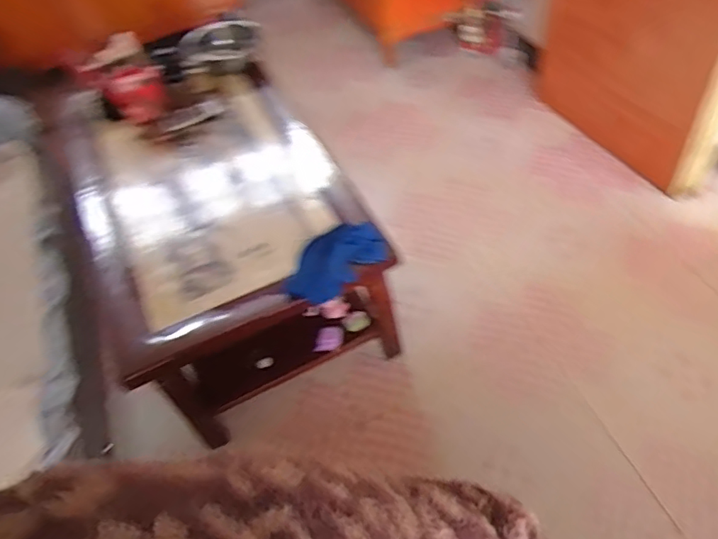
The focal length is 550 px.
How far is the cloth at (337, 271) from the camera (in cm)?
123.9
